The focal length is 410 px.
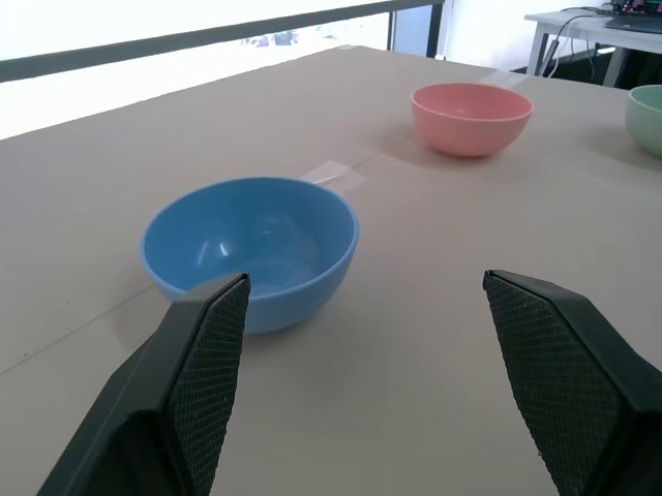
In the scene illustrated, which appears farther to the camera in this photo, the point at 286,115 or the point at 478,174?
the point at 286,115

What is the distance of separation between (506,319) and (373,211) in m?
0.288

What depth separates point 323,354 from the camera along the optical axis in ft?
0.804

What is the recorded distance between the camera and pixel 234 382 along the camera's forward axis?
0.090 meters

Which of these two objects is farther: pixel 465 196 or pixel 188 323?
pixel 465 196

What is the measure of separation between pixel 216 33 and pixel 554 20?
103.0cm

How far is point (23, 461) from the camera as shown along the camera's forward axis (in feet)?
0.669

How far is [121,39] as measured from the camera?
756 mm

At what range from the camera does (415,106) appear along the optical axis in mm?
449

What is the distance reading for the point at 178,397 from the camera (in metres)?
0.061

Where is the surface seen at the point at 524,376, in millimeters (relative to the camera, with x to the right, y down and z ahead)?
(40, 27, 85)

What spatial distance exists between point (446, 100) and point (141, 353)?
1.731 feet

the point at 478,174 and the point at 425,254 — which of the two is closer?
the point at 425,254

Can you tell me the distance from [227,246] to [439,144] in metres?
0.271

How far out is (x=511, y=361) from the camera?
0.091 metres

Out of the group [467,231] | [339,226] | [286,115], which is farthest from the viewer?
[286,115]

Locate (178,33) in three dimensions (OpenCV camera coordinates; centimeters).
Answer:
(-31.2, -44.4, 82.2)

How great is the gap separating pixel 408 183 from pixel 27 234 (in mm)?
361

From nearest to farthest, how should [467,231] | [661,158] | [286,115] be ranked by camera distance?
[467,231]
[661,158]
[286,115]

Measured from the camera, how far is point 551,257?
317mm

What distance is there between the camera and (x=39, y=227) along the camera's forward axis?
370 millimetres

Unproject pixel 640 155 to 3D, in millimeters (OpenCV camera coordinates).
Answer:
(347, -107, 451)
